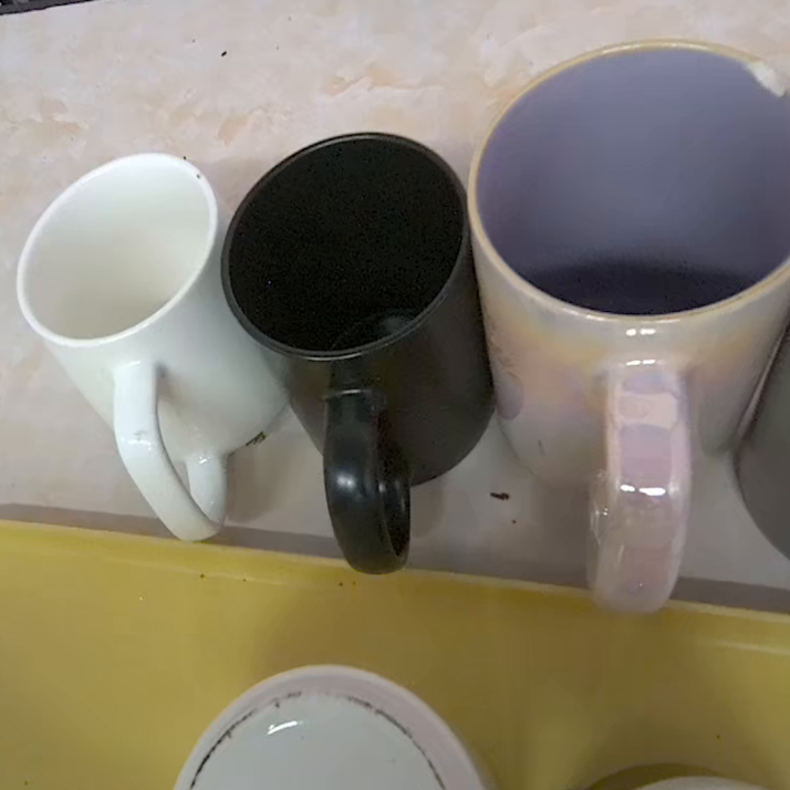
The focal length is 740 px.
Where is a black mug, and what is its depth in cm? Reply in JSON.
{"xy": [350, 284], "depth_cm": 29.1}
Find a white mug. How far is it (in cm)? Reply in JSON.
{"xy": [121, 257], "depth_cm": 30.1}
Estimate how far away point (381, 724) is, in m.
0.18
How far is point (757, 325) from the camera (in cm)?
17.3
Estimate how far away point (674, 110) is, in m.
0.21
